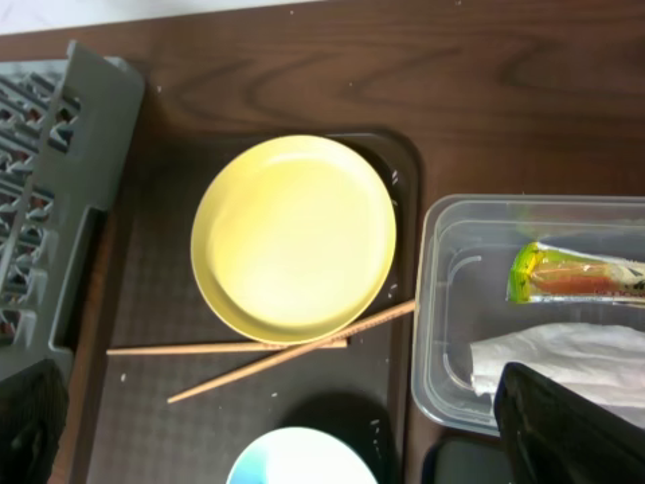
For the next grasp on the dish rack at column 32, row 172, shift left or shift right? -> Left
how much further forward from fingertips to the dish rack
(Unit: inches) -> Roughly 12.1 inches
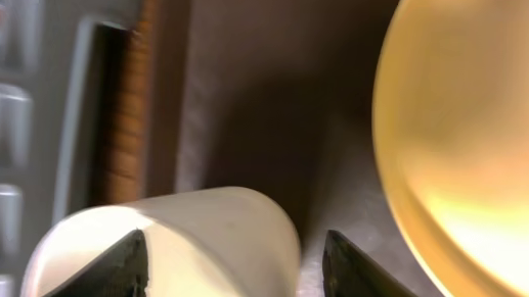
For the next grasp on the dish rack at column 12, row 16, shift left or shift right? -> Left
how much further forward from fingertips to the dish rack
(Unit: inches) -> Roughly 2.4 inches
